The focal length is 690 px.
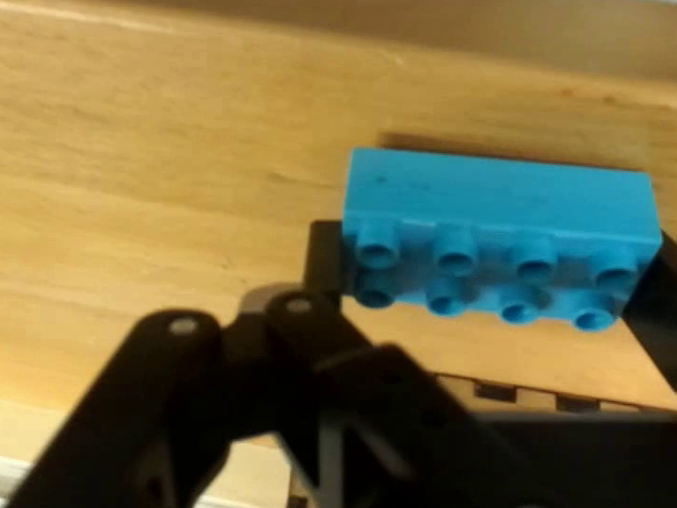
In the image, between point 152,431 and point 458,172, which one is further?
point 458,172

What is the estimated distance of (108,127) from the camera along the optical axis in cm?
17.2

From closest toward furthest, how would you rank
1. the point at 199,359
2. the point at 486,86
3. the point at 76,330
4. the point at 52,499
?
the point at 52,499 → the point at 199,359 → the point at 486,86 → the point at 76,330

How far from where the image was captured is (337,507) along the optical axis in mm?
103

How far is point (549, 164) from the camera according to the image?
146 millimetres

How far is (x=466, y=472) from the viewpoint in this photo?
7.4 centimetres

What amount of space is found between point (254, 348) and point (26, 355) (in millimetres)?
195

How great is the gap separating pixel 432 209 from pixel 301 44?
4.4 cm

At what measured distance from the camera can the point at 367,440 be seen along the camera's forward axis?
0.087 metres

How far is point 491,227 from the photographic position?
138mm

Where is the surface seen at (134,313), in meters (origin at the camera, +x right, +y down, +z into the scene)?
(-0.068, 0.020, 0.236)

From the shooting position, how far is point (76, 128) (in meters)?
0.175

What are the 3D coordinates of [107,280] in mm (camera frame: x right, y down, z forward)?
(-74, 8, 225)

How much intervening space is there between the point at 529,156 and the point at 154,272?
0.121 meters

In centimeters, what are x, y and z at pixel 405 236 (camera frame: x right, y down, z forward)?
(1.4, -0.4, 14.3)

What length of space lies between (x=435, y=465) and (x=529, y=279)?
0.075 metres

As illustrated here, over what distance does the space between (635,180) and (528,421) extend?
7.3cm

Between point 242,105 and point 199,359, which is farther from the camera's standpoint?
point 242,105

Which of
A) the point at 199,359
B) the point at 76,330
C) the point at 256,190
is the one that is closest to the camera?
the point at 199,359

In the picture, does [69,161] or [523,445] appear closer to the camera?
[523,445]

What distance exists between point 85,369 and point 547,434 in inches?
8.87

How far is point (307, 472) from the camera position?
0.113 meters

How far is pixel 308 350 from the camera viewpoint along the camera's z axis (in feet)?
0.352
